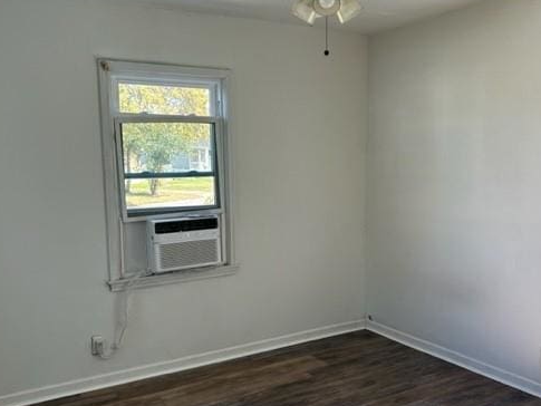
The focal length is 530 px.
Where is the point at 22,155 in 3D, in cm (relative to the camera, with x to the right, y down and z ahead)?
(-145, -28, 309)

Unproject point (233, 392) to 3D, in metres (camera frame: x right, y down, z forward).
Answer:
(-0.23, 1.20, 3.29)

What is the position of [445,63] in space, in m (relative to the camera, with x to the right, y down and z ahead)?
(1.22, -0.97, 3.71)

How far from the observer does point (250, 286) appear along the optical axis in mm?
3942

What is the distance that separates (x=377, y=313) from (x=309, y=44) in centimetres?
226

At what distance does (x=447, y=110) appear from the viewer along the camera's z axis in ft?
12.2

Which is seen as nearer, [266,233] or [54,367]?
[54,367]

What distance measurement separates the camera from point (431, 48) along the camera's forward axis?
3.82m

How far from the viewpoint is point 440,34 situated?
12.3ft

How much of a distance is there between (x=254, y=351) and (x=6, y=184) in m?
2.08

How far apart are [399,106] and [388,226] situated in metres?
0.95

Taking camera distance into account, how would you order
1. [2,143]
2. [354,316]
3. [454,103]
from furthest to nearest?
[354,316] → [454,103] → [2,143]

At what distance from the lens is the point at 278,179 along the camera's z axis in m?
3.99

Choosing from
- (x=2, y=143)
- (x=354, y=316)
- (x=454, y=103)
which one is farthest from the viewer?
(x=354, y=316)

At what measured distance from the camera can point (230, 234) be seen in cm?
380

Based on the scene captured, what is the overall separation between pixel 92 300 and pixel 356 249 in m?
2.18

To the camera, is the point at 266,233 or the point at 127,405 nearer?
the point at 127,405

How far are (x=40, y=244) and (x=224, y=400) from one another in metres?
1.46

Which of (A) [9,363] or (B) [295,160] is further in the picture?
(B) [295,160]

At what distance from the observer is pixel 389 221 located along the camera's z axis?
4.25 meters

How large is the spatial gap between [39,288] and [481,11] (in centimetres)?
328

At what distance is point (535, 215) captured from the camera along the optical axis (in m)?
3.15

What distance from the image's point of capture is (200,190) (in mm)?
3718
